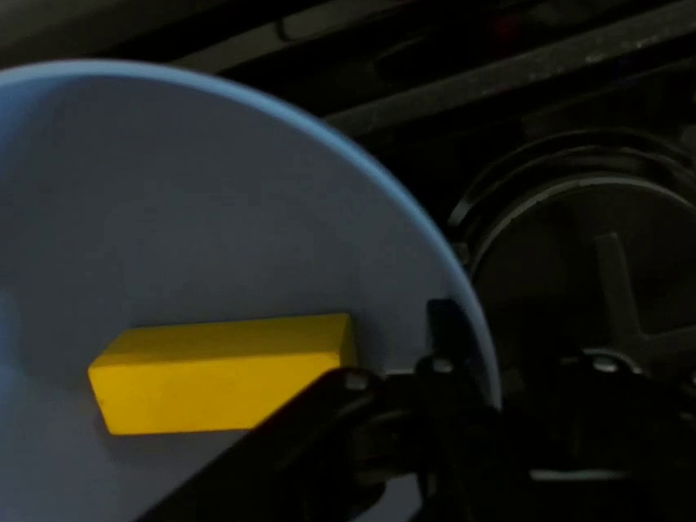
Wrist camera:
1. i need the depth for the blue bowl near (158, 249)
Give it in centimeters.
around 20.0 cm
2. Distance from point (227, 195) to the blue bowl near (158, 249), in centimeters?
around 3.4 cm
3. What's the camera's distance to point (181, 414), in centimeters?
around 19.3 cm
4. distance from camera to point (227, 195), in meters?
around 0.185 m
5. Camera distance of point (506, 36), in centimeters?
around 19.5 cm
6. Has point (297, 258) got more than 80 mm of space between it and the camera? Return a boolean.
true
